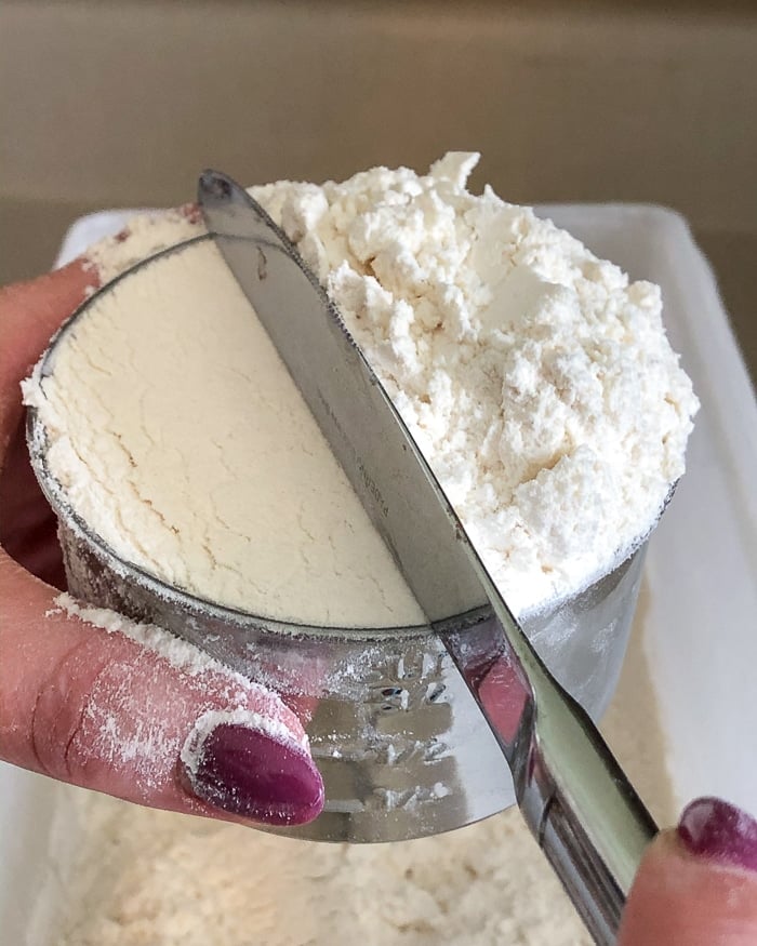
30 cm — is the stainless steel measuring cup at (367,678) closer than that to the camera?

Yes.

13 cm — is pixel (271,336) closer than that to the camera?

No.

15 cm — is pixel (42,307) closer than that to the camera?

No.

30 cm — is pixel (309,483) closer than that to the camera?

Yes.

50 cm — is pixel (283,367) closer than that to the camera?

Yes.

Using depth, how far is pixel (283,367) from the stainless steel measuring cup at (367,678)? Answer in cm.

4.9 cm or so.

